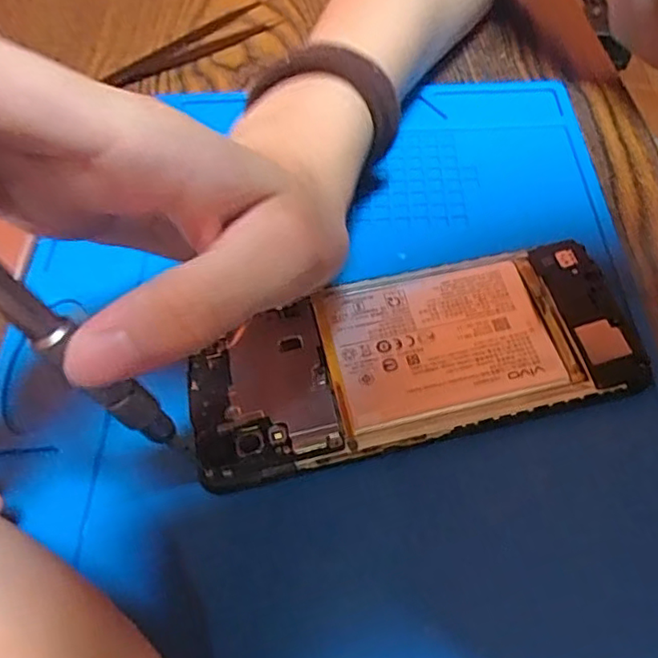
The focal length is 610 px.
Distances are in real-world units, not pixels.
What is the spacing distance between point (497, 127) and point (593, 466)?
0.178m

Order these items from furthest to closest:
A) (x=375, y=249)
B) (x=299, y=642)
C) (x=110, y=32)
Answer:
(x=110, y=32) > (x=375, y=249) > (x=299, y=642)

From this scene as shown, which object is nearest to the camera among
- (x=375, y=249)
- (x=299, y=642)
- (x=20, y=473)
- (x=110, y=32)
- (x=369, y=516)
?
(x=299, y=642)

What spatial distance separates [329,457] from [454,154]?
0.535 feet

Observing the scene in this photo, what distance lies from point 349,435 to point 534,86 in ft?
0.710

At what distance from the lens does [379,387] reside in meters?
0.200

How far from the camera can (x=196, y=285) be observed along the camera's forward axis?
144 millimetres

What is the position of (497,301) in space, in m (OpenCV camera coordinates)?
(0.062, -0.009, 0.217)

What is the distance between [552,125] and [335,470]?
0.657 feet

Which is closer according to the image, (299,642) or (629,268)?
(299,642)

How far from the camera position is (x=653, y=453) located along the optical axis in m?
0.179

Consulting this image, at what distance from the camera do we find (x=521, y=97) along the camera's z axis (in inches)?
12.12

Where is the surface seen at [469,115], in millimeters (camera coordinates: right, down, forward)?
(70, -101, 304)

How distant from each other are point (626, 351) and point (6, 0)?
0.406 metres

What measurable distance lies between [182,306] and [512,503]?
0.111m

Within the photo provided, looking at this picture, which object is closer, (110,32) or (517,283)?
(517,283)

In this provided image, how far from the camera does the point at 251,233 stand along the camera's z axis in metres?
0.155

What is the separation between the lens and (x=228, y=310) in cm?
14.6

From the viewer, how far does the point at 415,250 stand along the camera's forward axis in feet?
0.808

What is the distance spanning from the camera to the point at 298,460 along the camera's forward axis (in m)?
0.189

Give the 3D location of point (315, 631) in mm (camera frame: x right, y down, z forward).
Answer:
(-3, 85, 163)

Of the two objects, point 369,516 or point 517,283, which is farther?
point 517,283

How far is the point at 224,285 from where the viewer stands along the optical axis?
0.146 metres
